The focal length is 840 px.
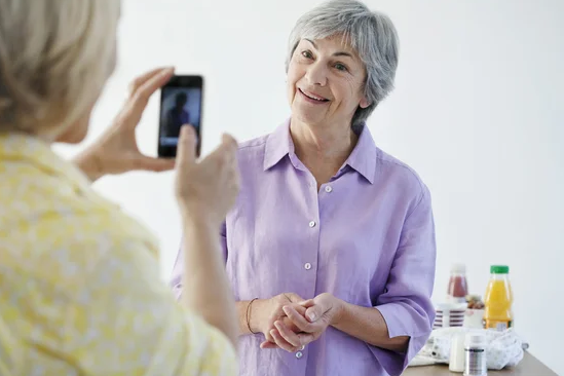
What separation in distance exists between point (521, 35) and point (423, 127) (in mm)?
628

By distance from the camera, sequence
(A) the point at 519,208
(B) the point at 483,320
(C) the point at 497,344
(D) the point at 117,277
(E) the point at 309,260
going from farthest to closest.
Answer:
1. (A) the point at 519,208
2. (B) the point at 483,320
3. (C) the point at 497,344
4. (E) the point at 309,260
5. (D) the point at 117,277

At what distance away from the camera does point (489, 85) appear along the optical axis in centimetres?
396

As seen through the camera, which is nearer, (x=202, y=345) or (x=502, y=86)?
(x=202, y=345)

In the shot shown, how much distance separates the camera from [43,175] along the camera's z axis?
0.80 meters

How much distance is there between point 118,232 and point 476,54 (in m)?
3.43

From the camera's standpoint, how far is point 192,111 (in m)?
1.16

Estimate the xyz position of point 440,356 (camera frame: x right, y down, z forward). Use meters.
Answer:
(0.45, 0.48, 2.40)

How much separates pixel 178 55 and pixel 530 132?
169 cm

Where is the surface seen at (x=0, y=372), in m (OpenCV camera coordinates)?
(-0.25, 0.17, 0.75)

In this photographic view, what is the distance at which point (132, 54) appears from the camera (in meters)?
4.00

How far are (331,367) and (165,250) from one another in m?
2.34

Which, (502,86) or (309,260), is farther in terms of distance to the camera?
(502,86)

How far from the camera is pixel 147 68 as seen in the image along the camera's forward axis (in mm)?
4006

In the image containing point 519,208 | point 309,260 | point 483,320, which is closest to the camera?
point 309,260

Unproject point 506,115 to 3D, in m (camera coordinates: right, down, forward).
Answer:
(1.05, -0.34, 3.95)

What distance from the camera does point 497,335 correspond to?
7.93 ft

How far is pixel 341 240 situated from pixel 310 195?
0.13m

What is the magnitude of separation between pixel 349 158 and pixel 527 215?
2248mm

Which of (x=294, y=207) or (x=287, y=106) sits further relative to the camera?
(x=287, y=106)

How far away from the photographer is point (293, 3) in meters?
4.00

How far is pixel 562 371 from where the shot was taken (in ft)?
12.8

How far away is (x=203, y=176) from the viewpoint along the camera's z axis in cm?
99
